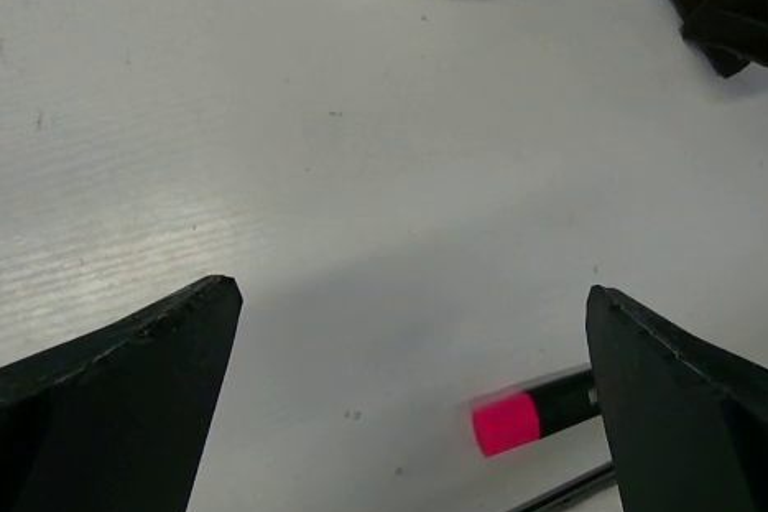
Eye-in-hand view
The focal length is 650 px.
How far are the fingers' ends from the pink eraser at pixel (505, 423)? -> It measures 22.1 centimetres.
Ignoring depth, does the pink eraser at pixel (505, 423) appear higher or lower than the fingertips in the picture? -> The pink eraser at pixel (505, 423) is lower in the picture.
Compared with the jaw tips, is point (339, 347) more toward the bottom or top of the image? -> Point (339, 347) is closer to the bottom edge than the jaw tips.
